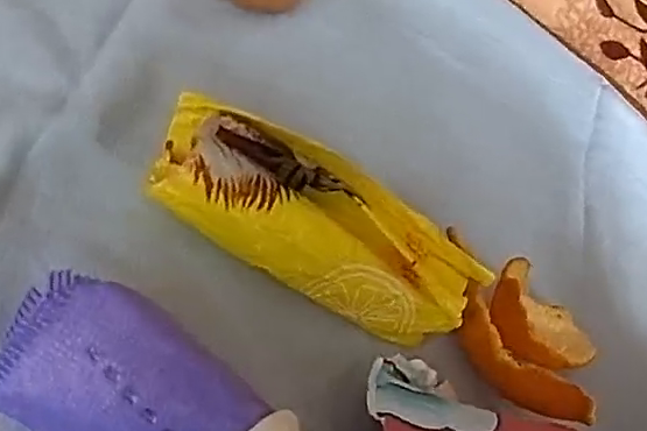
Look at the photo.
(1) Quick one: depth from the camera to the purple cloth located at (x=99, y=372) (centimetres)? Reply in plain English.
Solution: The camera is separated from the purple cloth located at (x=99, y=372) by 12.9 cm.
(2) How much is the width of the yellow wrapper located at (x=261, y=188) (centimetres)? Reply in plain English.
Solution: Side to side, the width of the yellow wrapper located at (x=261, y=188) is about 3.4 cm.
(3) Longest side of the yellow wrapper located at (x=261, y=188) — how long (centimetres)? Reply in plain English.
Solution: The actual length of the yellow wrapper located at (x=261, y=188) is close to 8.8 cm.
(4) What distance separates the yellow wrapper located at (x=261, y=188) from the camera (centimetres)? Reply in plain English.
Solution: The yellow wrapper located at (x=261, y=188) has a depth from the camera of 16.8 cm.
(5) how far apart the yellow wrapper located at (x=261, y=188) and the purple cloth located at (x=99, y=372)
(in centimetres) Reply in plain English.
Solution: The direct distance between the yellow wrapper located at (x=261, y=188) and the purple cloth located at (x=99, y=372) works out to 6.4 cm.
